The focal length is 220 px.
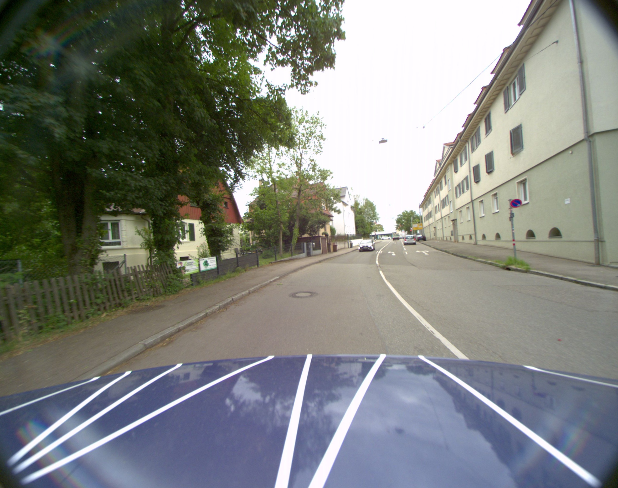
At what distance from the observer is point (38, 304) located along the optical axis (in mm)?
3640

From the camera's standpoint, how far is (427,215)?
55.4m

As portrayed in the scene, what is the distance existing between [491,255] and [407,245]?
76.6ft

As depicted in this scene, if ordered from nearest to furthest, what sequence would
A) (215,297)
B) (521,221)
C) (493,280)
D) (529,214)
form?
(215,297) → (493,280) → (529,214) → (521,221)

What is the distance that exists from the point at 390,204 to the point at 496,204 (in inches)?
874

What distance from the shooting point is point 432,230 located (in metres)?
48.9

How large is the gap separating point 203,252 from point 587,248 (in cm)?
2278

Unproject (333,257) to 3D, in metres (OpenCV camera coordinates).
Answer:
(2.15, 1.06, 20.16)

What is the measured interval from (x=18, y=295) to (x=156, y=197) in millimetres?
3038

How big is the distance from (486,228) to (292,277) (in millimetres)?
17915

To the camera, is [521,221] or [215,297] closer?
[215,297]

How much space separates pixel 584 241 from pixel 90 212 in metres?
16.3

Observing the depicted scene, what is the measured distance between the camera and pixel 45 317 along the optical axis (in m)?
4.01

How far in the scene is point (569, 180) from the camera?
30.0ft

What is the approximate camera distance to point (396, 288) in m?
7.37

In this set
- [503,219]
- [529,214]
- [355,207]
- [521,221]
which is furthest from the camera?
[355,207]

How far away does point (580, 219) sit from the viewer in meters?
8.73

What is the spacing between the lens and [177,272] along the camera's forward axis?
717 cm

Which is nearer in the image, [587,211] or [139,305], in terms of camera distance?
[139,305]

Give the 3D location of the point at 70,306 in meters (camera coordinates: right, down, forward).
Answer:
(-4.64, 1.16, 4.20)

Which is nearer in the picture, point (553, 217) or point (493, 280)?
point (493, 280)

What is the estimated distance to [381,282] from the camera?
849cm

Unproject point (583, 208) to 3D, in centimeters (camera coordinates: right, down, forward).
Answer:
(1080, -149, 858)
